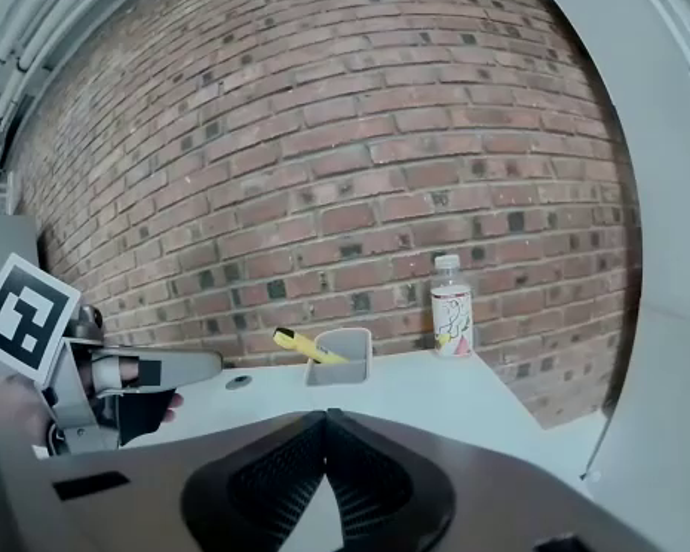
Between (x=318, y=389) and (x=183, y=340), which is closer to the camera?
(x=318, y=389)

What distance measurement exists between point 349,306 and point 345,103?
0.428 m

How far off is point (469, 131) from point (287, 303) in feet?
1.753

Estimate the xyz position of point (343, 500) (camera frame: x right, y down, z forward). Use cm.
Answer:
(0.1, 10.3, 7.4)

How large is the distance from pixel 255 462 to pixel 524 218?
0.580 meters

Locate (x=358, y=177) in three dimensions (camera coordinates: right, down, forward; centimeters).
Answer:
(2.8, -19.6, 43.4)

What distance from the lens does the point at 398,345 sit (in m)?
0.461

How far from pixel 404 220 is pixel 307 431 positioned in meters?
0.418

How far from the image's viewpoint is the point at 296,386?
14.62 inches

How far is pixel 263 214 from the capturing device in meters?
0.455

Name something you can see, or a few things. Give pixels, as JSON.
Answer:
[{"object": "box", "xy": [342, 356]}]

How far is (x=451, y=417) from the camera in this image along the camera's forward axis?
0.762ft

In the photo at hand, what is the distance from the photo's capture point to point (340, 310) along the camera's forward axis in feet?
1.523

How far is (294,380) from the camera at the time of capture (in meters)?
0.394

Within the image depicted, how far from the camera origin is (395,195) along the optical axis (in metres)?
0.433

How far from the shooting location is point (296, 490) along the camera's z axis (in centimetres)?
6.8

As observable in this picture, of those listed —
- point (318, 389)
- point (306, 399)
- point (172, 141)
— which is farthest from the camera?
point (172, 141)

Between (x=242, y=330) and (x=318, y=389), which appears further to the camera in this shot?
(x=242, y=330)
